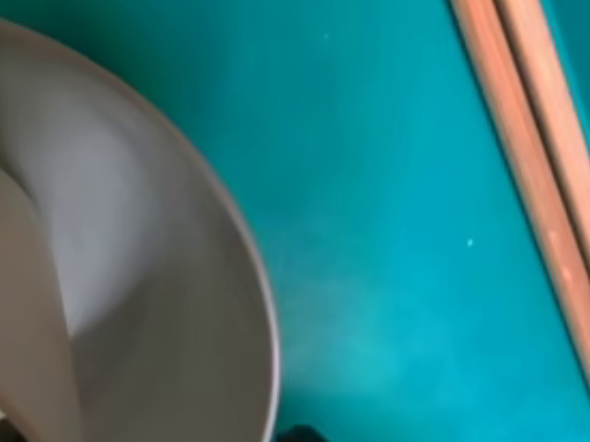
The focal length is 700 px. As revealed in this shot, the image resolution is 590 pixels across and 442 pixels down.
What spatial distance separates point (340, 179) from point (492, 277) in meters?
0.047

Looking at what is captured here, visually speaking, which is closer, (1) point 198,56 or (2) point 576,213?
(1) point 198,56

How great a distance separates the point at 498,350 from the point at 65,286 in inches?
4.28

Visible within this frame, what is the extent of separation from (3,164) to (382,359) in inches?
4.04

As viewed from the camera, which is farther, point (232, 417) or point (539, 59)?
point (539, 59)

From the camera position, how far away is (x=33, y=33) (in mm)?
121

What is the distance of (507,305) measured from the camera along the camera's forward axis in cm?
18.3

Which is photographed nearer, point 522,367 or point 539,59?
point 539,59

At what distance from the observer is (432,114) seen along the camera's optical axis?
15.9cm

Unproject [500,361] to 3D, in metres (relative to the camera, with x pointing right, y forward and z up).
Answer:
(0.050, 0.189, -0.035)

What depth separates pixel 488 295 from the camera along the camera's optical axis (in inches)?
7.09

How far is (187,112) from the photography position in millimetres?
145

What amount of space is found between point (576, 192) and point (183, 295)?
0.092 m

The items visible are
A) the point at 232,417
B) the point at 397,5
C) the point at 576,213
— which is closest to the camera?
the point at 232,417

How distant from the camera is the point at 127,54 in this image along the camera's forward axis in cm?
13.7

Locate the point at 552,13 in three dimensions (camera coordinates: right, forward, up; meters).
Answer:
(0.053, 0.157, 0.044)

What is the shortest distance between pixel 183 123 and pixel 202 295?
36 mm

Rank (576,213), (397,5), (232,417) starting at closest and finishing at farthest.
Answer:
(232,417) → (397,5) → (576,213)

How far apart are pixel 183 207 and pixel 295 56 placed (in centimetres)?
3.9

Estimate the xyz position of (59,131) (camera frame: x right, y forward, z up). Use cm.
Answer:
(-4.7, 13.3, 1.8)

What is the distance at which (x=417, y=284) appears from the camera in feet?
0.571

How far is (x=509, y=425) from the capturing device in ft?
0.646

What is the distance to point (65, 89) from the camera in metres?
0.130
